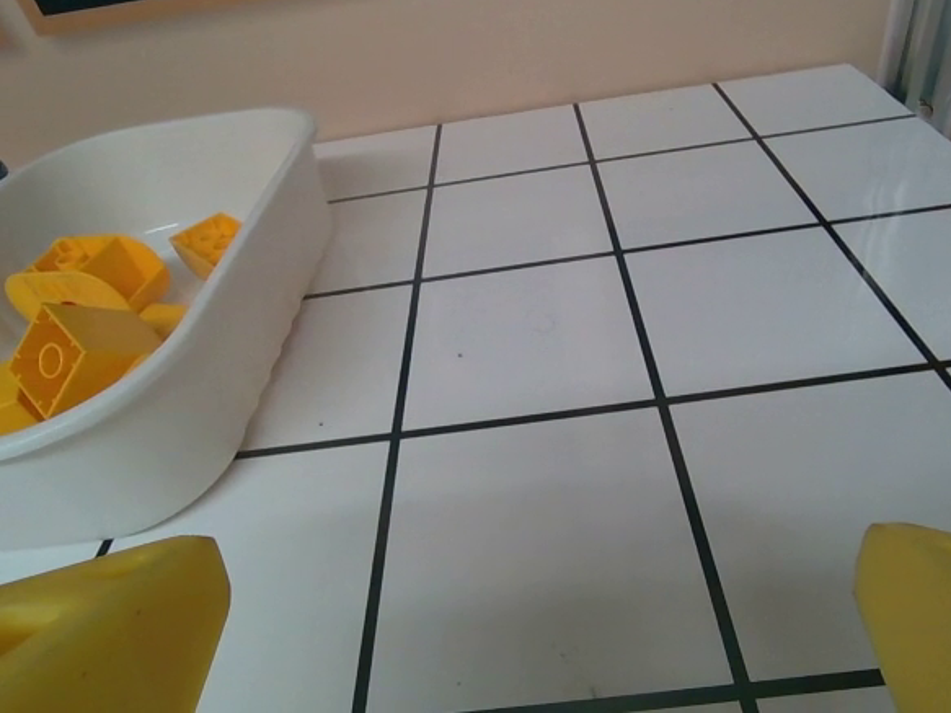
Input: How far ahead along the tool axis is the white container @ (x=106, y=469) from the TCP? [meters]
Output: Around 0.086 meters
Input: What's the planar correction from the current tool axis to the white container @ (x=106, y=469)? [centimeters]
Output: Left: 12.8 centimeters, down: 5.2 centimeters
